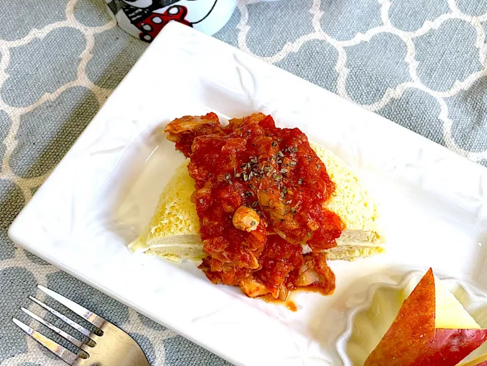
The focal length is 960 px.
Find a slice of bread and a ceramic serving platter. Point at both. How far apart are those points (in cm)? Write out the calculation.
Slice of bread: pixel (185, 218), depth ≈ 40.2 cm
Ceramic serving platter: pixel (272, 334), depth ≈ 39.7 cm
Offset across the image ≈ 6.0 cm
Depth offset = 40.2 − 39.7 = 0.5 cm
Distance = √(offset across the image² + depth offset²) = √(6.0² + 0.5²) = 6.0 cm
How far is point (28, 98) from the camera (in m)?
0.456
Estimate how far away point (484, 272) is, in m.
0.428
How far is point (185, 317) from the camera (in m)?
0.393
